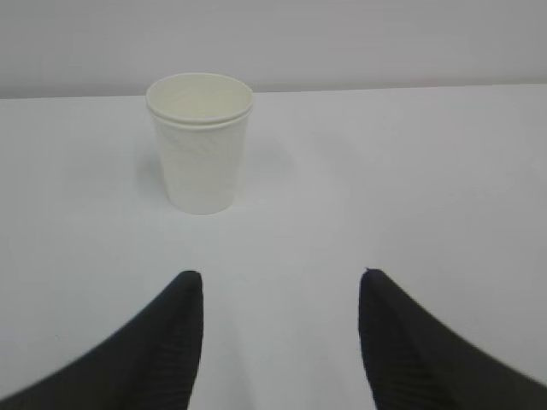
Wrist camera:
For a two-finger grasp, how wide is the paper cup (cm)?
Approx. 5.8 cm
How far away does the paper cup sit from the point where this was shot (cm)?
Approx. 26.6 cm
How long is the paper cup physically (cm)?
Approx. 10.0 cm
